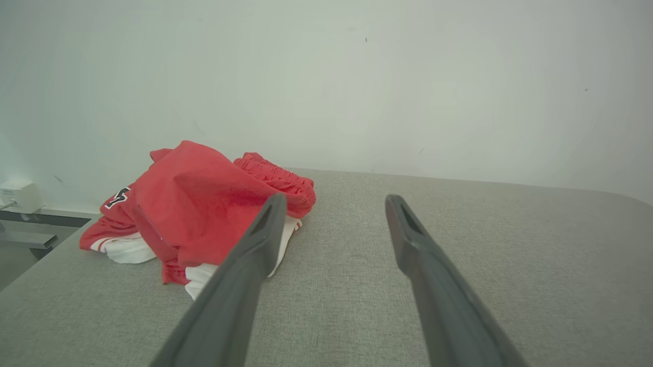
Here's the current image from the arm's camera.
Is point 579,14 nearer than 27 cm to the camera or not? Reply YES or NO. NO.
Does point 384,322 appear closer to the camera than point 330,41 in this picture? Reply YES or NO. YES.
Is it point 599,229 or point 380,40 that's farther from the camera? Point 380,40.
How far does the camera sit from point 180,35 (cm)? 53.8 cm.
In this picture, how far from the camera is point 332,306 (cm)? 22.6 cm.
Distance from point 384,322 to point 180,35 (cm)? 68.9 cm.
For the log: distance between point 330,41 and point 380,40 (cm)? 11.2 cm.
